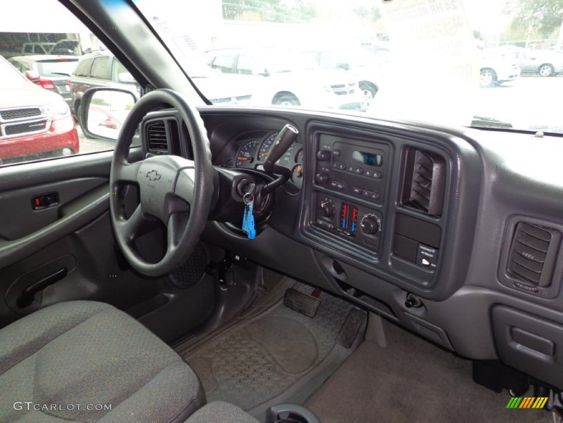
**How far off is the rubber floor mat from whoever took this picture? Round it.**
Approximately 1.7 meters.

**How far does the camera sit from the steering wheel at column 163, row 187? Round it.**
Approximately 1.2 meters.

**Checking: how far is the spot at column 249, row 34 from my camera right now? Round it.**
Approximately 1.8 meters.

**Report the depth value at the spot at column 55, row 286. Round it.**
Approximately 1.5 meters.

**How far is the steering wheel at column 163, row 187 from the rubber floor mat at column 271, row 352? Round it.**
Approximately 0.7 meters.

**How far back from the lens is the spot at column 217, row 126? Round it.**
Approximately 1.5 meters.

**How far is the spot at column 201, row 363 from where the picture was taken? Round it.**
Approximately 1.6 meters.

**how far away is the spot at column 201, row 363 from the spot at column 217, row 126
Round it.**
Approximately 0.7 meters.

